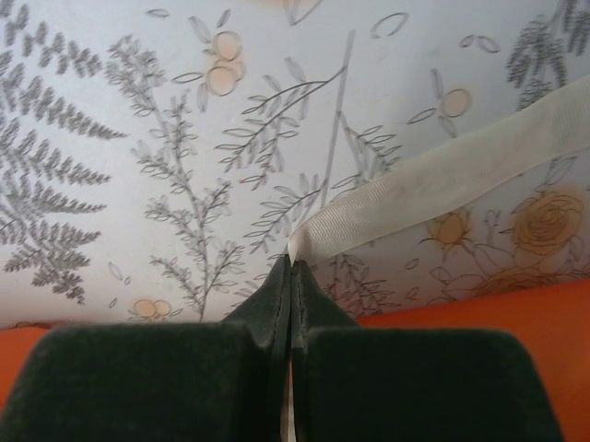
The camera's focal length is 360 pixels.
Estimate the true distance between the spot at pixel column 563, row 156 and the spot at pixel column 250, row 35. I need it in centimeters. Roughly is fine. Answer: approx 12 centimeters
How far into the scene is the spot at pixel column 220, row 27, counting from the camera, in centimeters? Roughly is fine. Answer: Its depth is about 11 centimeters.
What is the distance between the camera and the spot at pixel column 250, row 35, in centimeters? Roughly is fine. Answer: The spot at pixel column 250, row 35 sits about 11 centimeters away.
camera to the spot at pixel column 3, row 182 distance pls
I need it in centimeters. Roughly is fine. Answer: Approximately 13 centimeters.
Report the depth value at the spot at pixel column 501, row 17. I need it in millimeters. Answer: Depth: 108 millimeters.
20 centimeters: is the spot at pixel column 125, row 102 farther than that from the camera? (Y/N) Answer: N
